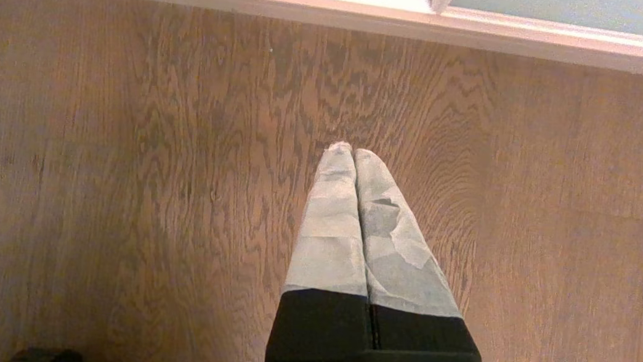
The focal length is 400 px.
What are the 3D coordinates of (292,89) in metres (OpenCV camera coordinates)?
(-0.043, -0.130, 0.570)

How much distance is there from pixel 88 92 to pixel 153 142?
4.52 inches

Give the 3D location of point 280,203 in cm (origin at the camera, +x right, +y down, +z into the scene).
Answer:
(-5.9, 3.3, 56.9)

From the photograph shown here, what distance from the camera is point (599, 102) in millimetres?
594

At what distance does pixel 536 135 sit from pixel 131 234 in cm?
60.5

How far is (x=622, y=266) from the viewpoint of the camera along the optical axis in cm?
60.1

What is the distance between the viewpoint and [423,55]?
0.578 m

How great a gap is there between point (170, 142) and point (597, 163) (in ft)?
2.060

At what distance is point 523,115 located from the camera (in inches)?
23.14

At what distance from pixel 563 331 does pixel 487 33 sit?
1.469 feet

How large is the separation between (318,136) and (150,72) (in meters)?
0.255

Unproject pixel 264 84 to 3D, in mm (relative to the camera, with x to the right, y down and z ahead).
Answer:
(-82, -137, 568)

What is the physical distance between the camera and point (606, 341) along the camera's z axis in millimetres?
601

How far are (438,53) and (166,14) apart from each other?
395mm

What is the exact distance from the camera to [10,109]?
0.550m

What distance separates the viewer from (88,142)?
0.556 meters

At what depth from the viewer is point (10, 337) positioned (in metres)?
0.550

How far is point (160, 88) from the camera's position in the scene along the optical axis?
56.1cm
